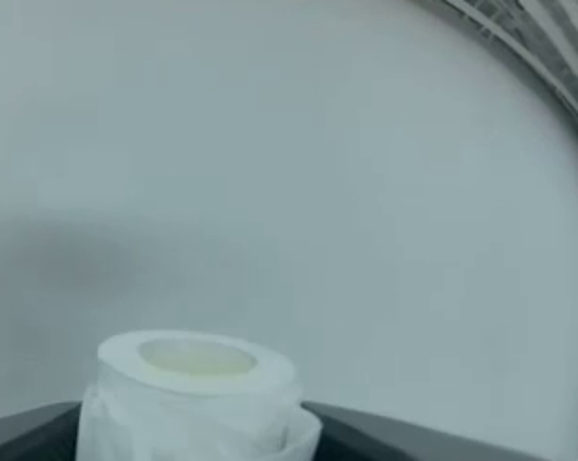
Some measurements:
Between the point at (x=38, y=300) and the point at (x=452, y=324), the greater distance from the camera belongs to the point at (x=452, y=324).
Of the two, the point at (x=121, y=104) and the point at (x=63, y=209), the farther is the point at (x=121, y=104).
In this image, the depth of the point at (x=76, y=83) is roughly 33 centimeters.
